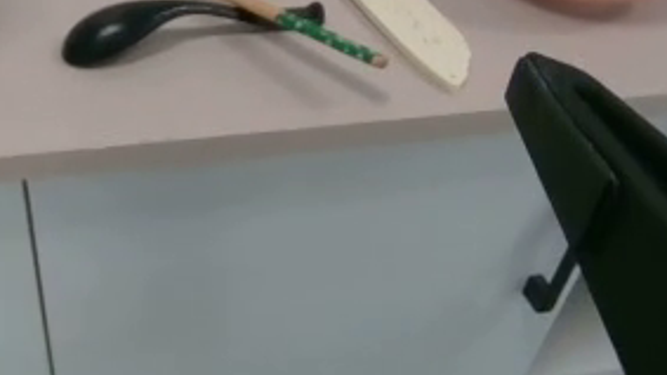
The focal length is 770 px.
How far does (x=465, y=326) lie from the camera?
0.62m

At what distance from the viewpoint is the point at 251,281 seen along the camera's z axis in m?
0.51

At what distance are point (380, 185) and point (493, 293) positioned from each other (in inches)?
6.58

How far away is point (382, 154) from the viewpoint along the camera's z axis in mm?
461

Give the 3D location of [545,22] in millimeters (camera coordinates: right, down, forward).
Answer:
(132, -107, 530)

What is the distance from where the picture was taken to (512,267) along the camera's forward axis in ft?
1.92

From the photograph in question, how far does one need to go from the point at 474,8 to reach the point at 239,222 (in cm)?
21.4

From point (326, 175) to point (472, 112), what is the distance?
8.7cm

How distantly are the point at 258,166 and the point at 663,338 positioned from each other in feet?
1.14

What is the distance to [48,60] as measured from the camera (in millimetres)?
427

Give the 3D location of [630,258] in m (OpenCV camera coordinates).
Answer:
(0.036, 0.009, 0.107)

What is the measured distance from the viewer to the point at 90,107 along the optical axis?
40.3cm

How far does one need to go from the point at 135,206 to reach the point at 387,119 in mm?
148

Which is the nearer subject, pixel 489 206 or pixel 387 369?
pixel 489 206

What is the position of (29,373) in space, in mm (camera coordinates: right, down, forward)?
(-208, 129, 512)

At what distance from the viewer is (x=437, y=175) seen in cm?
49.0

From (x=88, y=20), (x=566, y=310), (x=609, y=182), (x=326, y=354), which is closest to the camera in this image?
(x=609, y=182)

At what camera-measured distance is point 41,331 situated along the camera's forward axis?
1.592 feet

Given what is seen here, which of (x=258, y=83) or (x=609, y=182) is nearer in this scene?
(x=609, y=182)

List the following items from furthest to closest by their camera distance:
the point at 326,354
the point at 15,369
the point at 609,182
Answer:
1. the point at 326,354
2. the point at 15,369
3. the point at 609,182

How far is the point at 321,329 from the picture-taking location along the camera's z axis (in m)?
0.57

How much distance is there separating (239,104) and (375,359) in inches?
10.87

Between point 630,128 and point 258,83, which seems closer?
point 630,128
